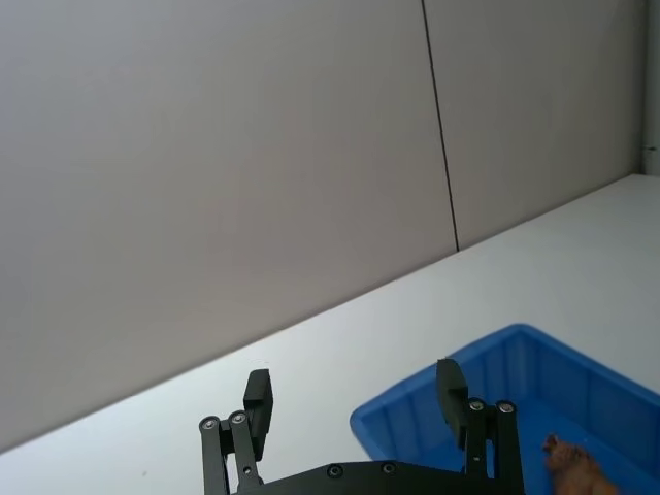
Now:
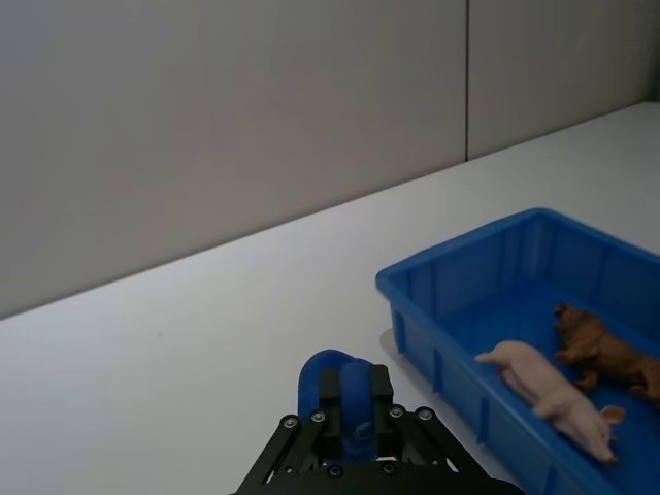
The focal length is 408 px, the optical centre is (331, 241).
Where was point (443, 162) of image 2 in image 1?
[435, 253]
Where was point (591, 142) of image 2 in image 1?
[583, 221]
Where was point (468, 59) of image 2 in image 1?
[447, 156]
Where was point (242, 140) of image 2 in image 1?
[228, 259]
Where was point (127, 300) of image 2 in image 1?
[115, 431]
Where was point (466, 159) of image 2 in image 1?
[457, 248]
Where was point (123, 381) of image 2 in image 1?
out of view
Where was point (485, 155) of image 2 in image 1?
[477, 241]
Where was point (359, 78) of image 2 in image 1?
[339, 188]
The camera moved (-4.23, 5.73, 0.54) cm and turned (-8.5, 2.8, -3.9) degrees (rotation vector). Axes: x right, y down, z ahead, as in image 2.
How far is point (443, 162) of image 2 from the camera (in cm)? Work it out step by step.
Match in image 1: (435, 253)
Lens distortion: small
Without the rotation = (435, 253) rotated by (8.5, -2.8, 3.9) degrees = (416, 199)
Parallax in y = 199 - 162 = 37 px
Pixels from centre = 199 - 241 = -42 px
Depth = (focal length * move down - pixels from centre * move ahead) / parallax = (408 * 5.73 - (-42) * 0.54) / 37 = (2337.84 - (-22.68)) / 37 = 2360.52 / 37 = 63.8 cm
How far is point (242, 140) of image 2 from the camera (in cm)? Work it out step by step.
Match in image 1: (228, 259)
Lens distortion: small
Without the rotation = (228, 259) rotated by (8.5, -2.8, 3.9) degrees = (207, 190)
Parallax in y = 190 - 140 = 50 px
Pixels from centre = 190 - 241 = -51 px
Depth = (focal length * move down - pixels from centre * move ahead) / parallax = (408 * 5.73 - (-51) * 0.54) / 50 = (2337.84 - (-27.54)) / 50 = 2365.38 / 50 = 47.3 cm
